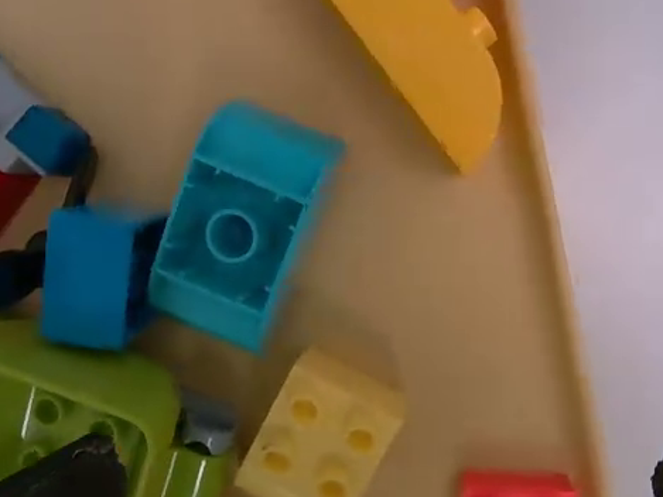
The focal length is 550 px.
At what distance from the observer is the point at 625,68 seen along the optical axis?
13.9cm

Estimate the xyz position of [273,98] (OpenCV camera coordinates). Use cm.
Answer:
(-1.6, -4.1, 15.6)

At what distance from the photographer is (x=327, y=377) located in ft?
0.48

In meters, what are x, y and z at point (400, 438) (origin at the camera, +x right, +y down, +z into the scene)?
(0.021, 0.057, 0.161)

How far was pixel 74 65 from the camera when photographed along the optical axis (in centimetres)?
16.5

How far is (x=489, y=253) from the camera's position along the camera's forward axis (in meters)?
0.15

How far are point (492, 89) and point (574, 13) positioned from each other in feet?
0.16

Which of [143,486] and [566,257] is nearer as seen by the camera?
[143,486]

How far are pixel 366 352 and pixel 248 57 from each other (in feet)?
0.29

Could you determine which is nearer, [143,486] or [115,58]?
[143,486]

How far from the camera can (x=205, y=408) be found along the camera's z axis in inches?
6.42

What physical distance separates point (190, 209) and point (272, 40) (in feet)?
0.17

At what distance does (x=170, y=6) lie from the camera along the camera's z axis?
0.518 ft

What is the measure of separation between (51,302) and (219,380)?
0.05 meters

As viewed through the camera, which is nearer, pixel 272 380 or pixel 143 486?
pixel 143 486

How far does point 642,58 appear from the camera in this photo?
13.8cm

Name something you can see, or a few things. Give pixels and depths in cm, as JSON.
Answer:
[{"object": "curved block", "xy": [410, 28], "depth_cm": 11.6}, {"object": "teal block", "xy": [241, 213], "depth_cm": 13.8}, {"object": "blue block", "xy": [95, 276], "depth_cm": 13.6}, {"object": "pale block", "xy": [321, 442], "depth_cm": 14.4}]

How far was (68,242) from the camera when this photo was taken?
135 mm
